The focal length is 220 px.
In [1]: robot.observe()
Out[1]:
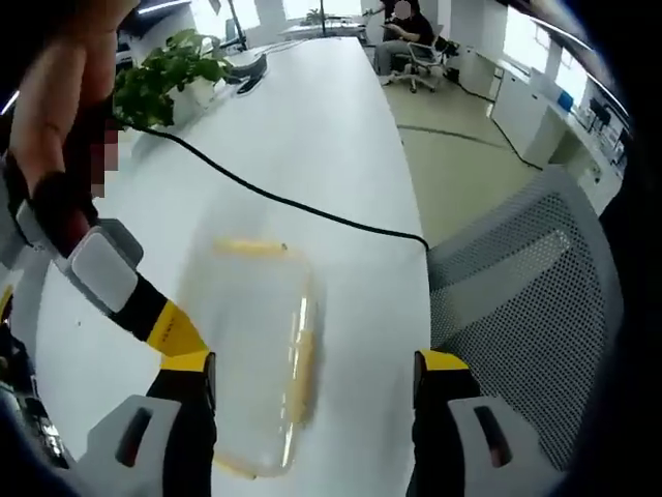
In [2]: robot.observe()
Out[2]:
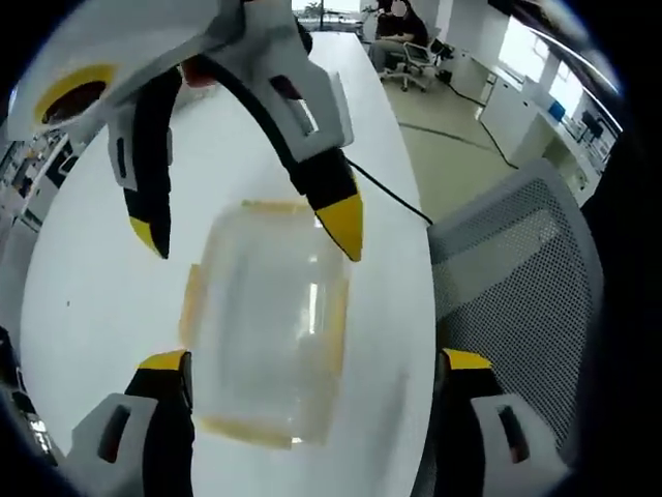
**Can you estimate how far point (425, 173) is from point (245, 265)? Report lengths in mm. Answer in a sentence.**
The vector from point (245, 265) to point (425, 173) has a length of 1574 mm.

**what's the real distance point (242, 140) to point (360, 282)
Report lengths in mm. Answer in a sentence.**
The segment joining point (242, 140) and point (360, 282) has a length of 294 mm.

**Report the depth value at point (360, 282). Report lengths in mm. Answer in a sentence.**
The z-distance from the camera to point (360, 282) is 221 mm.

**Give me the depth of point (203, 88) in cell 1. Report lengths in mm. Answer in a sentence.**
From the lens, point (203, 88) in cell 1 is about 392 mm away.

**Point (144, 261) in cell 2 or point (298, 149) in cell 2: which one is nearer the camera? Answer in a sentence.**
Between point (144, 261) in cell 2 and point (298, 149) in cell 2, the lens is nearest to point (298, 149) in cell 2.

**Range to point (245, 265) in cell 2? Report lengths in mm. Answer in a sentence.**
From where the picture was taken, point (245, 265) in cell 2 is about 225 mm away.

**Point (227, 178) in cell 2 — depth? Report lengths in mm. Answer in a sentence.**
In camera coordinates, point (227, 178) in cell 2 has a depth of 279 mm.

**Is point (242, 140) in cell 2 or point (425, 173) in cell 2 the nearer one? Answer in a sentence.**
Between point (425, 173) in cell 2 and point (242, 140) in cell 2, the nearer to the camera turns out to be point (242, 140) in cell 2.

